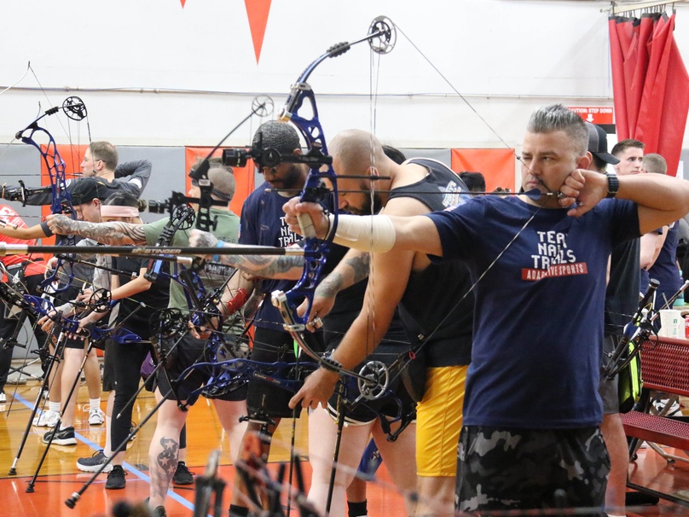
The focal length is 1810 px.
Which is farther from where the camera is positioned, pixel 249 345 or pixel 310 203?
pixel 249 345

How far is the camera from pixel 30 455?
32.3 feet

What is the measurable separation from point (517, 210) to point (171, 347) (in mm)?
2559

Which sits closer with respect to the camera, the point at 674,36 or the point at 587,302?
the point at 587,302

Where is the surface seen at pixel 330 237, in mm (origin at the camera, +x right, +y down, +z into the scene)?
(-29, -43, 3678)

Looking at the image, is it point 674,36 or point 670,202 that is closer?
point 670,202

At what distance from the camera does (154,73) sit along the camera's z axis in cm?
1096

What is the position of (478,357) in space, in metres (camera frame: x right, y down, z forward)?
(0.30, 0.22, 3.97)

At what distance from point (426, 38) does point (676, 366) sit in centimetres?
192

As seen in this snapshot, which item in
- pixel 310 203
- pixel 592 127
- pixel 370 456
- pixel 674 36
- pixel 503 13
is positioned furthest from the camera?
pixel 674 36

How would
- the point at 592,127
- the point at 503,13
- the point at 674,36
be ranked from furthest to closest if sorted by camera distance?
1. the point at 674,36
2. the point at 503,13
3. the point at 592,127

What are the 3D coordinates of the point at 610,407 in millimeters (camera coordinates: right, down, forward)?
(959, 537, 6521)

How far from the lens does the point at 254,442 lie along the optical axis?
266 centimetres

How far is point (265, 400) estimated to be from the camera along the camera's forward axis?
19.7 ft

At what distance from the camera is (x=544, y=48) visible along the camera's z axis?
1253cm

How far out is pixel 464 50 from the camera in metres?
9.14

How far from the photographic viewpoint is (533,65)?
1325cm

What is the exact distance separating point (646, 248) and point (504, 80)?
1643mm

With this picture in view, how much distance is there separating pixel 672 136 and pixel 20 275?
710 cm

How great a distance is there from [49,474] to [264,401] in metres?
3.23

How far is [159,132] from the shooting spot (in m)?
13.4

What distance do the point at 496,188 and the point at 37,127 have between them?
302 cm

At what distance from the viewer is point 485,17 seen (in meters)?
9.72
